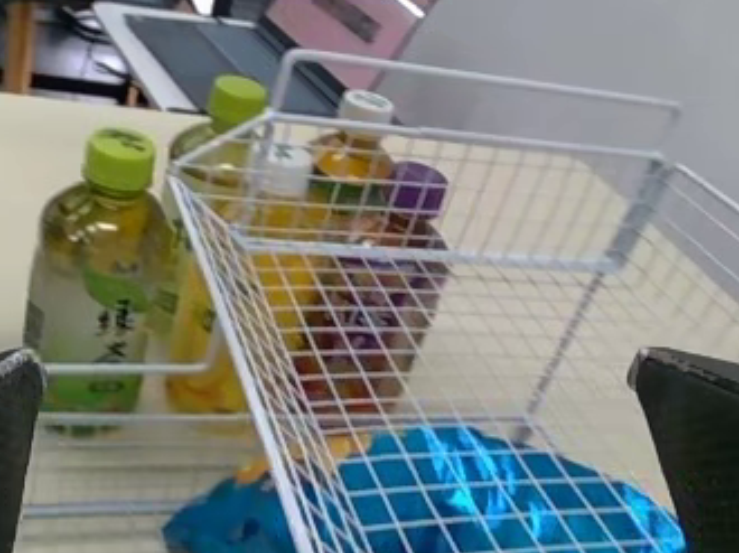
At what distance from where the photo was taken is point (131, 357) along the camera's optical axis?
0.395 metres

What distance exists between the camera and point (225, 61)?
1.228 m

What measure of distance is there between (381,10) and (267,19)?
216 mm

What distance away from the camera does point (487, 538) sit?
312mm

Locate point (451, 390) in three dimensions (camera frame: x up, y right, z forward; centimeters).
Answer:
(-6.7, 4.7, 52.1)

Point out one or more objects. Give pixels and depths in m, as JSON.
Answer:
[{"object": "laptop", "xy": [319, 10], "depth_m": 1.290}, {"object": "standing bottles", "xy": [99, 280], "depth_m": 0.369}]

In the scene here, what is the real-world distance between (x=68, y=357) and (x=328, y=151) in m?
0.183

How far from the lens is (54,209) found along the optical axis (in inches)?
14.73

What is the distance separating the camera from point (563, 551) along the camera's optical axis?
316 mm

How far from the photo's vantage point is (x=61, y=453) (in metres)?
0.396

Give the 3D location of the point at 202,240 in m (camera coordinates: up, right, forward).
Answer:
(0.011, -0.053, 0.276)

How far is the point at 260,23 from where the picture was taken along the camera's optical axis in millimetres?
1363

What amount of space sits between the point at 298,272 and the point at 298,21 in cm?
99.4

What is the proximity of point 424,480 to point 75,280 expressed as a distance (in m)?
0.173

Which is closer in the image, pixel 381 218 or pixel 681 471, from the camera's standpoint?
pixel 681 471

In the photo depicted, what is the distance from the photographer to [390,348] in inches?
17.93

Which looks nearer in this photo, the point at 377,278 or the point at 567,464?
the point at 567,464

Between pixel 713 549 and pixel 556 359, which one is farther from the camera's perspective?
pixel 556 359
